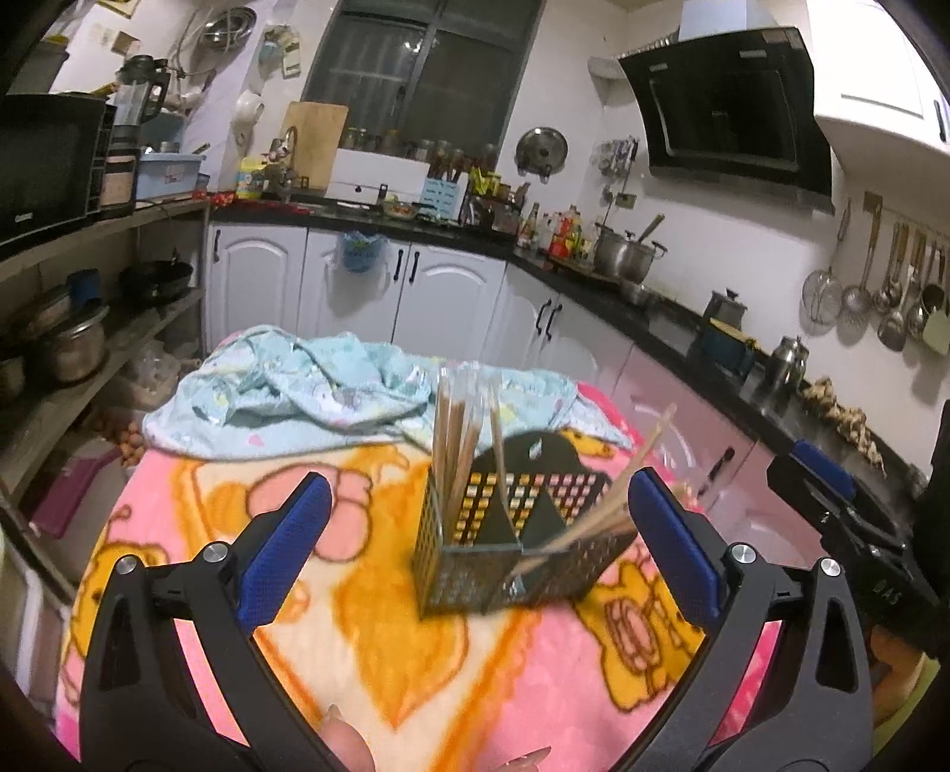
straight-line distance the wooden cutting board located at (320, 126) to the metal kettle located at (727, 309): 1.922m.
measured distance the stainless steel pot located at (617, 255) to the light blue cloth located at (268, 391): 1.179m.
